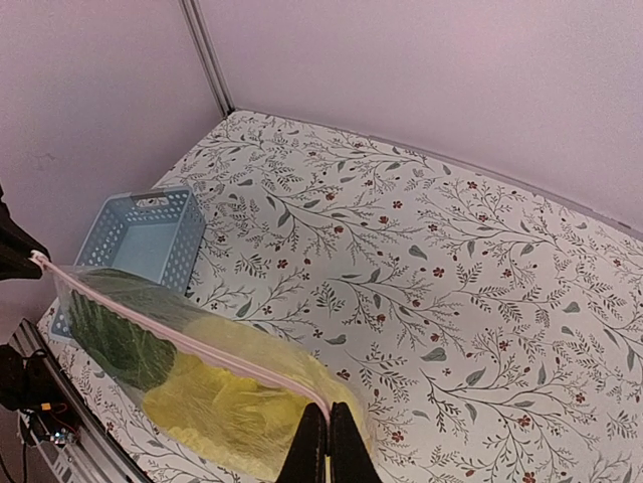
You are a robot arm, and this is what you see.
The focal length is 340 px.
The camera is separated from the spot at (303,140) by 70.2 cm.
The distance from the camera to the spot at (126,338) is 16.5 cm.
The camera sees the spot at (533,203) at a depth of 52.2 cm.
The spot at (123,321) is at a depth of 16.5 cm.
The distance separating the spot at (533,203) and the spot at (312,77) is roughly 49.6 cm.
